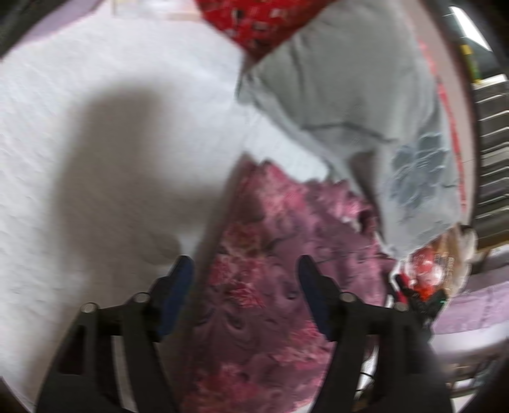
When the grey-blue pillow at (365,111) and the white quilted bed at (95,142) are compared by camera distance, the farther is the grey-blue pillow.
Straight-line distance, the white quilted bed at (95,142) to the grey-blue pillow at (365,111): 11 in.
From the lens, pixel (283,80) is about 8 in away.
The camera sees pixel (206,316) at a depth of 5 in.
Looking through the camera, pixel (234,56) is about 9 in away.
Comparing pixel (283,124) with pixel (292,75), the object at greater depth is pixel (283,124).
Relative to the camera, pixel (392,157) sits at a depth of 8 in.
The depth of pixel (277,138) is 9 in.
